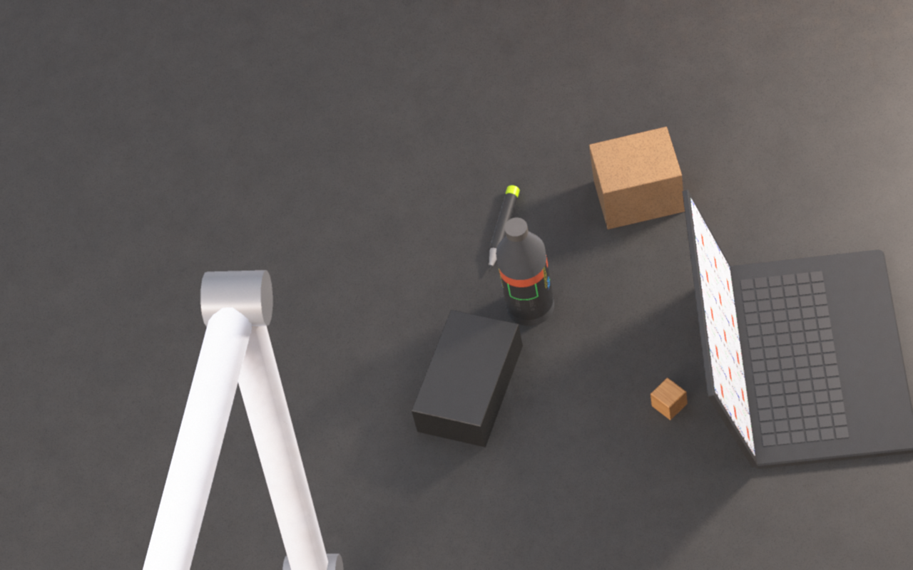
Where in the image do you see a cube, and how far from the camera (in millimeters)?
(668, 398), 3118 millimeters

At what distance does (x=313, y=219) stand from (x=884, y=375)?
846mm

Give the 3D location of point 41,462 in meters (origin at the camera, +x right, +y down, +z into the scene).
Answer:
(-0.566, 0.242, 3.228)

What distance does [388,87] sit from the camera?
3.52 meters

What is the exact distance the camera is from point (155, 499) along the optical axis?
317.2cm

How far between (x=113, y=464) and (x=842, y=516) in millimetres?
978

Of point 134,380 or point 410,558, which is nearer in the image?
point 410,558

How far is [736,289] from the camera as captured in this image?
322.5 cm

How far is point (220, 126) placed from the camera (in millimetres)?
3516

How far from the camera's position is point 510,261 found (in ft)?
10.29

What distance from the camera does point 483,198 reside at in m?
3.38

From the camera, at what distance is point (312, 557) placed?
2.86 meters

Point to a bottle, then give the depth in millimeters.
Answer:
(524,275), 3147 millimeters

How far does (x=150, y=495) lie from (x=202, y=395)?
71.7 cm

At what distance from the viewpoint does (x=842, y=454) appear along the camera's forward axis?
3063 mm

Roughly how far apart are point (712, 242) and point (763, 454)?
0.30 m

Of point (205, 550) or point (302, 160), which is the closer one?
point (205, 550)

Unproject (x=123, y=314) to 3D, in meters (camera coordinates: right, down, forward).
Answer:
(-0.471, 0.042, 3.348)
